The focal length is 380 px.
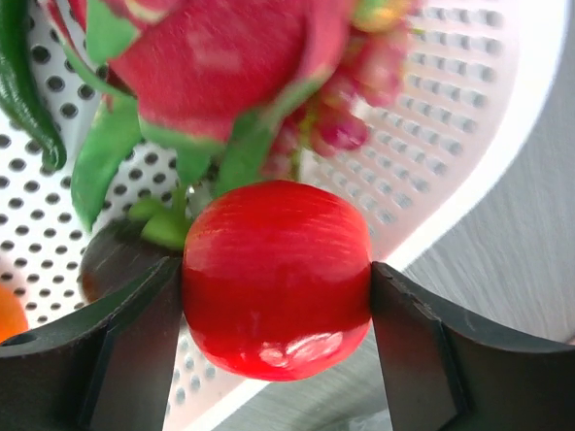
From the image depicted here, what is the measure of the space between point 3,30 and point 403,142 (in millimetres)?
178

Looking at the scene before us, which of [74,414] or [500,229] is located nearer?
[74,414]

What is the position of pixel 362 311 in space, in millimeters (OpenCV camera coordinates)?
(26, 33, 129)

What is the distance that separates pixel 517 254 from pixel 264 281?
0.389m

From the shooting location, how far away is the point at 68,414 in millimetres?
64

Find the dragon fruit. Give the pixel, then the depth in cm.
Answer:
[225,55], 10.4 cm

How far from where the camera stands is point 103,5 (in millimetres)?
91

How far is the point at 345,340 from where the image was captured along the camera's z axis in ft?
0.408

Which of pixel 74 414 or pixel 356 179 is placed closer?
pixel 74 414

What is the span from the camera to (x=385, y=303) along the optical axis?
12.3 cm

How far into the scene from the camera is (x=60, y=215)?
19.5 centimetres

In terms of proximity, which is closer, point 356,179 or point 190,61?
point 190,61

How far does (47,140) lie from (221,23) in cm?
11.4

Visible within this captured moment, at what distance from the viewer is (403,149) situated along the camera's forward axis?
0.663ft

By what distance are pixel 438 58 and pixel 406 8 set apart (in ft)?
0.127

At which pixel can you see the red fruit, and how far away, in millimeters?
[270, 250], 118 millimeters

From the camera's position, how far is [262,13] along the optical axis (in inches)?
3.85

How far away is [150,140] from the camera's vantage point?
0.136 metres

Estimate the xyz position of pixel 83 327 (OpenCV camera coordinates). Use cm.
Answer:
(-4.4, 2.4, 8.0)
